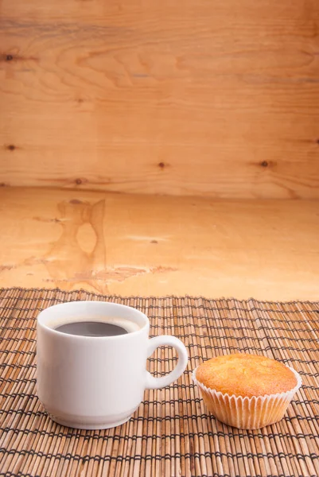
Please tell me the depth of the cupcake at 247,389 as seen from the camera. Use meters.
0.668 meters
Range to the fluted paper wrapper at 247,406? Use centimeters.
66.2 centimeters
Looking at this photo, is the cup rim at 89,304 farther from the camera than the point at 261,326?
no
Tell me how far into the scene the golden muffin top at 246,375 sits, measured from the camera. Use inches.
26.9 inches
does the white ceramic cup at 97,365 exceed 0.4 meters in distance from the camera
yes
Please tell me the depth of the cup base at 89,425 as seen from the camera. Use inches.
26.0 inches
